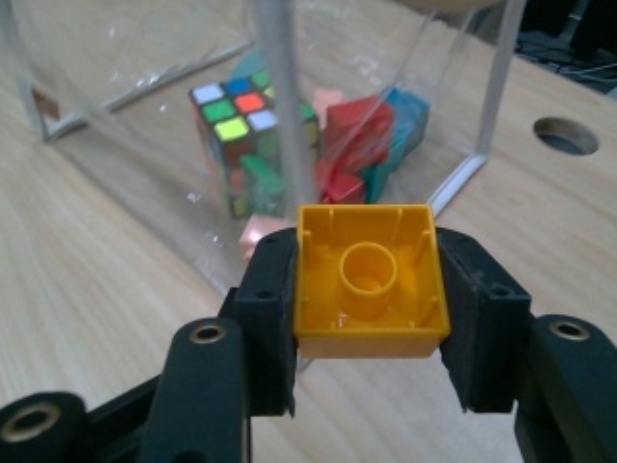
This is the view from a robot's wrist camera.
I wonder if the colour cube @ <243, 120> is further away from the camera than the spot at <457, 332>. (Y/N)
Y.
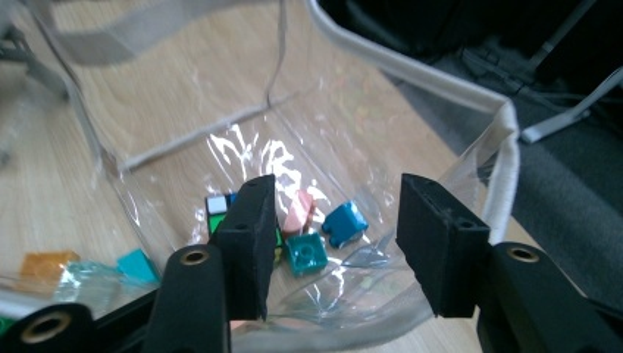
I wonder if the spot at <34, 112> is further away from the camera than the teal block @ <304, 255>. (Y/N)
Y.
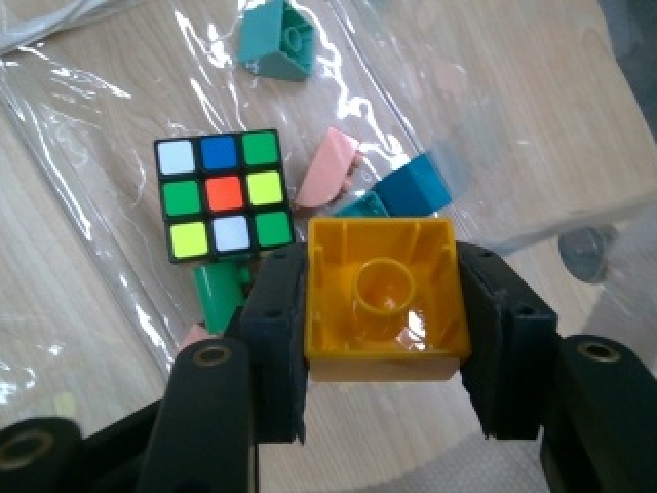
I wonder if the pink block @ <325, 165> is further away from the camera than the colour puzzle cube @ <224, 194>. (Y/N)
Y.
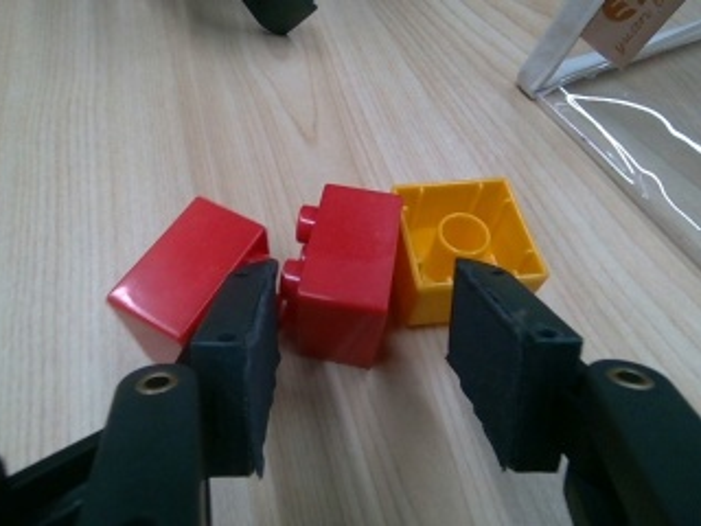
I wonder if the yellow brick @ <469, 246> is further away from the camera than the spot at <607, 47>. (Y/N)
N.
